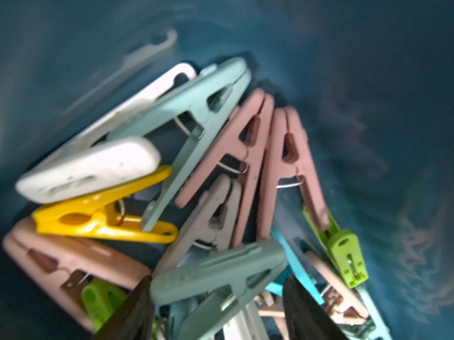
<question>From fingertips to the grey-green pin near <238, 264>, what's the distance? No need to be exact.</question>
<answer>Approx. 2 centimeters.</answer>
